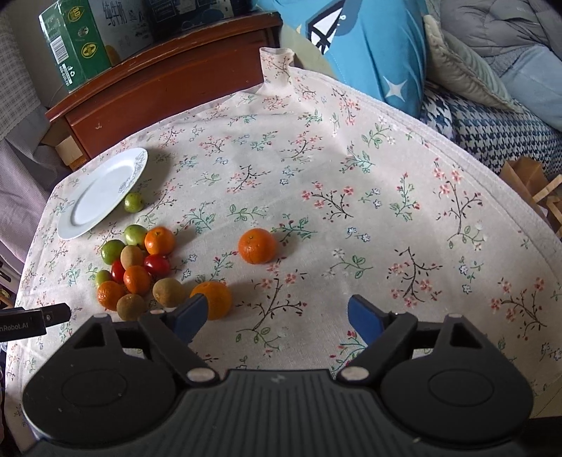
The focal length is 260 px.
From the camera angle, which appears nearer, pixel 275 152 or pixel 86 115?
pixel 275 152

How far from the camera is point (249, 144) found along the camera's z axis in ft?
1.204

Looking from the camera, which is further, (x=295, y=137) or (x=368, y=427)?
(x=295, y=137)

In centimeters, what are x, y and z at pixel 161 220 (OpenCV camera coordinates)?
(-14.4, -2.0, 30.5)

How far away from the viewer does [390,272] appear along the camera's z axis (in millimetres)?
207

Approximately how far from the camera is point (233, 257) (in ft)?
0.819

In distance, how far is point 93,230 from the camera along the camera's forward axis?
0.323 meters

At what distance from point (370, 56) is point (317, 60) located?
131 mm

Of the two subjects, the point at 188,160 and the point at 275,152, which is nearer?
the point at 275,152

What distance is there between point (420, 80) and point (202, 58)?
38.1cm

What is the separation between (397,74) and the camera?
0.197 metres

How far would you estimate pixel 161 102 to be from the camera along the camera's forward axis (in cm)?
43.2

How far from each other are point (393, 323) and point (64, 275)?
1.299ft

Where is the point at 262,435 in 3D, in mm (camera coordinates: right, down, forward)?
(-3, 37, 39)

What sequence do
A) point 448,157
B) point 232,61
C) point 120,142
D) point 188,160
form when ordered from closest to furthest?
point 448,157 → point 188,160 → point 232,61 → point 120,142

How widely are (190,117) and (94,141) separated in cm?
22.5

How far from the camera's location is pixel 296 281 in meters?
0.219

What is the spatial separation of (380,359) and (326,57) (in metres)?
0.314

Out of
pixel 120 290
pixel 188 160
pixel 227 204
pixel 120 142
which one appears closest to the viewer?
pixel 120 290

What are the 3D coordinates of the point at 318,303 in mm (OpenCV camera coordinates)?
(33, 54, 203)

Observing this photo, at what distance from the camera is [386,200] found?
25.8 centimetres

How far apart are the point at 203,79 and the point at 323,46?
0.902ft

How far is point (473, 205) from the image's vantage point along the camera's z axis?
17.7cm
